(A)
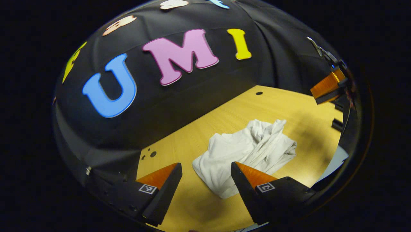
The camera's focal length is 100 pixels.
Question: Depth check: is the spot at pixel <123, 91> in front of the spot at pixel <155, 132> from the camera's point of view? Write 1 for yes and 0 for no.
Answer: 1

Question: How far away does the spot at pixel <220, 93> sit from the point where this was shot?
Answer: 613 millimeters

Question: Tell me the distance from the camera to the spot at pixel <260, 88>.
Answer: 685 millimeters

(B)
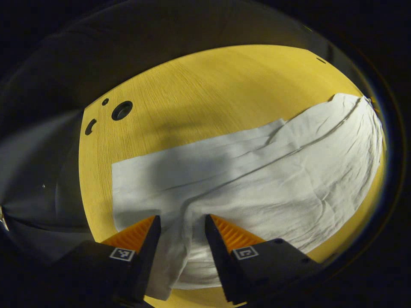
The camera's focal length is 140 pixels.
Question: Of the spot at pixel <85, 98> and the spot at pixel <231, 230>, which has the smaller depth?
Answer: the spot at pixel <231, 230>

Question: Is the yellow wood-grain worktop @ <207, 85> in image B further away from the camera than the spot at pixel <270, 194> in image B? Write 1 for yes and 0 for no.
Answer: 1

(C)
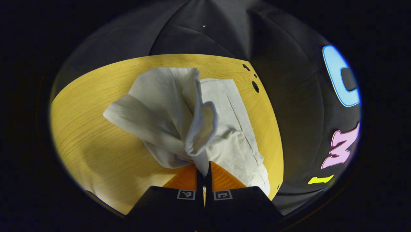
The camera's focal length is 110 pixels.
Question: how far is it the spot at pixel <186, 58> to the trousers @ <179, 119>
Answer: 128 millimeters

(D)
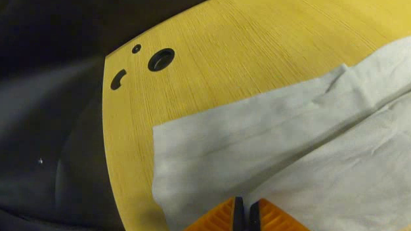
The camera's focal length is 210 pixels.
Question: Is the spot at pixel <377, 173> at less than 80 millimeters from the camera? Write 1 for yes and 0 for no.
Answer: 0

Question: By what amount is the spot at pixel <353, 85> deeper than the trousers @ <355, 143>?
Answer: 27 millimeters

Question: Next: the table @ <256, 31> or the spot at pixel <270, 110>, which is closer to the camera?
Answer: the spot at pixel <270, 110>

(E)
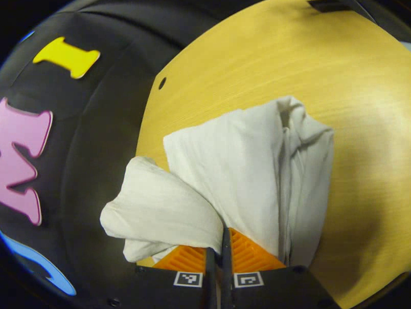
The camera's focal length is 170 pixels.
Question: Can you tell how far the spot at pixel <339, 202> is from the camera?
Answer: 101 millimeters

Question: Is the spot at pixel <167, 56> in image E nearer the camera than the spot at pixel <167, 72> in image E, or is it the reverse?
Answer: the spot at pixel <167, 72> in image E

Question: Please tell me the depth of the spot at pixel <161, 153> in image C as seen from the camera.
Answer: 101 millimeters

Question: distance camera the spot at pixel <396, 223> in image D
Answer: 101 millimeters

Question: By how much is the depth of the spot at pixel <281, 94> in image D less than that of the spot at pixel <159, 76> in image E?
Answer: 337 millimeters

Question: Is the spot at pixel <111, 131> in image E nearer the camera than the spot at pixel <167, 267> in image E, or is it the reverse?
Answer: the spot at pixel <167, 267> in image E

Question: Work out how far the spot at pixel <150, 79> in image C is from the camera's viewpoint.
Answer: 104 millimeters

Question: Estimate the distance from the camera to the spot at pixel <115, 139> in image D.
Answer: 279 millimeters

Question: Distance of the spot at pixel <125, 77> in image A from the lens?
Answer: 319 millimeters

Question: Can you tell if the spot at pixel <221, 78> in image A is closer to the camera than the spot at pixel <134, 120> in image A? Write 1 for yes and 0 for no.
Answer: 0

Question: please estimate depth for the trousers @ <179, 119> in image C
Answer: 116 millimeters

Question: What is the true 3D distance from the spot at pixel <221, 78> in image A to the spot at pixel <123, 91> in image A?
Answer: 528 millimeters

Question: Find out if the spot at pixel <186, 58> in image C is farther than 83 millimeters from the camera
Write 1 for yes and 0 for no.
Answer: 1

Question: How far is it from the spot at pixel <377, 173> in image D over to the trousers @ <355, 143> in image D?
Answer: 41 millimeters

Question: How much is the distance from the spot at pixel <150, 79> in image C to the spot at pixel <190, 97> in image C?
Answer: 57 millimeters

